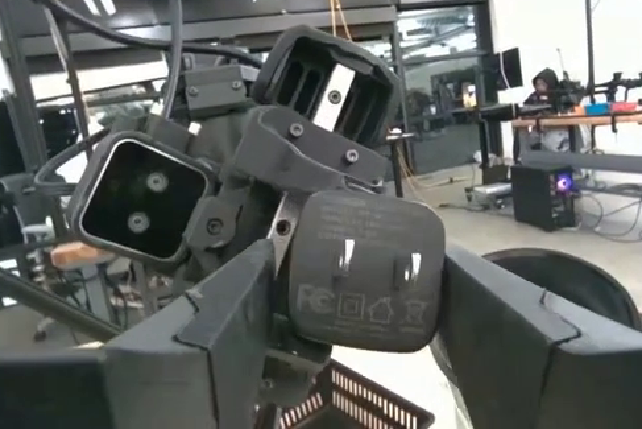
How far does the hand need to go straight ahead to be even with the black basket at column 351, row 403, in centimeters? 23.6
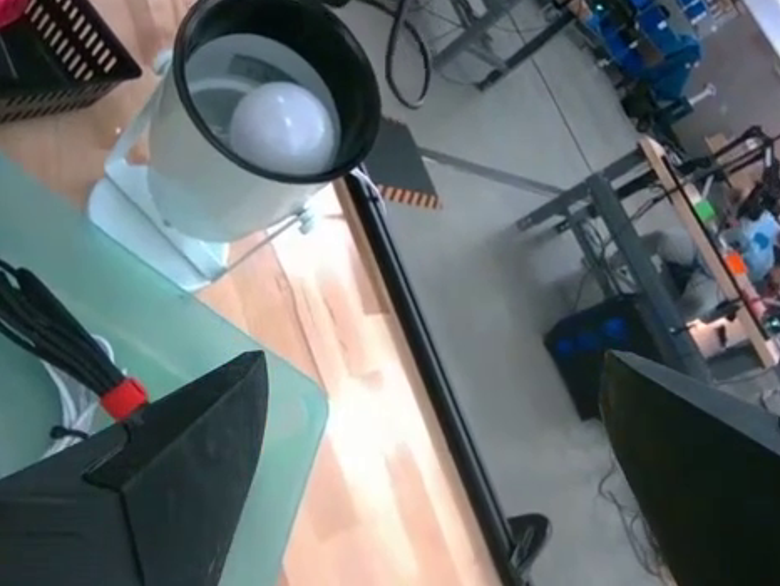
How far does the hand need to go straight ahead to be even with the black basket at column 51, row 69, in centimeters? 32.5
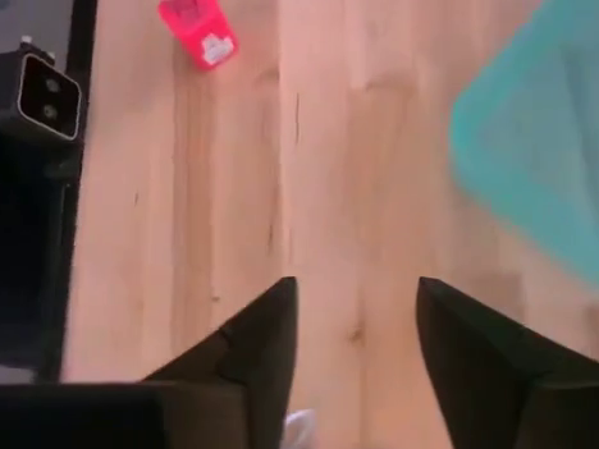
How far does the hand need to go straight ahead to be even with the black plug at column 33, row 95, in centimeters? 17.0
